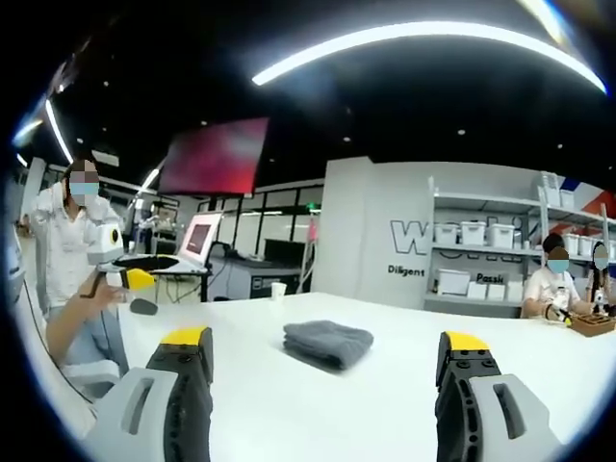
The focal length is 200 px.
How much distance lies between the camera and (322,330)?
501mm

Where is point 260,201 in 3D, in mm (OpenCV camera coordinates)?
(-1558, -1000, 5031)

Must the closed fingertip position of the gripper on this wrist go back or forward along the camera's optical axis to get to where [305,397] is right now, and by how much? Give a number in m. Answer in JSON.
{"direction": "forward", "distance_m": 0.145}

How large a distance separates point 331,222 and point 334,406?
9.586 feet

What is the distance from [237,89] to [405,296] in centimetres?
374.5

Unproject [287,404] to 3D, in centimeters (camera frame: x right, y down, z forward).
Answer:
(-5.4, 26.5, 24.7)

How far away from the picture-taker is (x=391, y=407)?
24.6 centimetres

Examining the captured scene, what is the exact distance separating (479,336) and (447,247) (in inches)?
61.76

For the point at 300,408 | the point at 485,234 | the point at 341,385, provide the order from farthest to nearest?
the point at 485,234 → the point at 341,385 → the point at 300,408

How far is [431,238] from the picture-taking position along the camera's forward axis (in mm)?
1954

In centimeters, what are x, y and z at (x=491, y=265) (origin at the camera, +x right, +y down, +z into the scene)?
(230.0, 33.4, 202.5)

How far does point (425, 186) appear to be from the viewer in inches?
105.35

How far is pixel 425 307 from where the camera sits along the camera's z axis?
7.823 feet

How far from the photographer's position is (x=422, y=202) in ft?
8.807

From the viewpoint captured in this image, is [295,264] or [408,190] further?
[295,264]

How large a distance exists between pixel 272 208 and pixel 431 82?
4.183 meters

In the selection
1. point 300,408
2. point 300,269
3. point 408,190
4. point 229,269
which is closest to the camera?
point 300,408

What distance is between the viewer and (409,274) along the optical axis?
2.641 metres

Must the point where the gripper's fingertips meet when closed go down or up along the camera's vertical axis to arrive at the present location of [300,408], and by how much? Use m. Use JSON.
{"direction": "down", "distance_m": 0.212}

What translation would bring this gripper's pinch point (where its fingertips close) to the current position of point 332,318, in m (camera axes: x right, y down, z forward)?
(0.036, 0.262, 0.665)

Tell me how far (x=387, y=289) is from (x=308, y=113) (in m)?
2.741

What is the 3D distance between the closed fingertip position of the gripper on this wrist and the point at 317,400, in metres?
0.259

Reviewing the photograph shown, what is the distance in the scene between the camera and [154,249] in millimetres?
4225

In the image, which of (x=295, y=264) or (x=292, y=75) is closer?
(x=292, y=75)

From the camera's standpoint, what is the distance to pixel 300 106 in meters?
2.321

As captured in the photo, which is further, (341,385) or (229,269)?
(229,269)

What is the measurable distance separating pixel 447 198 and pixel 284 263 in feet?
8.948
